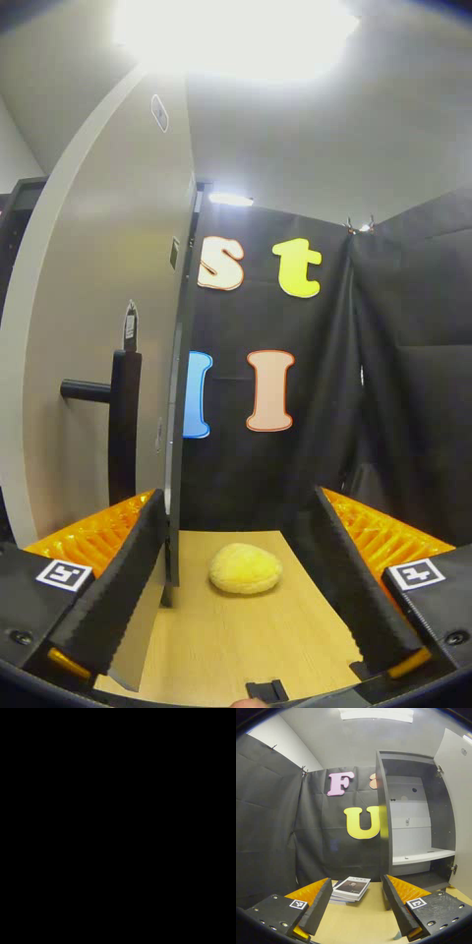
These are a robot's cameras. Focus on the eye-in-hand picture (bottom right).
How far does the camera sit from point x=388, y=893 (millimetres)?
111 millimetres.

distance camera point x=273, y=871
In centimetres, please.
62.1 centimetres.

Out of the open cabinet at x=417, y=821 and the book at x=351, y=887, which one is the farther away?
The open cabinet.

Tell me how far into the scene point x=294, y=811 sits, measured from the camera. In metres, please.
1.015 metres.

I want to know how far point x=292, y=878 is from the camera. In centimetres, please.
78.1 centimetres.

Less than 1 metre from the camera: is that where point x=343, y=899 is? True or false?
True.

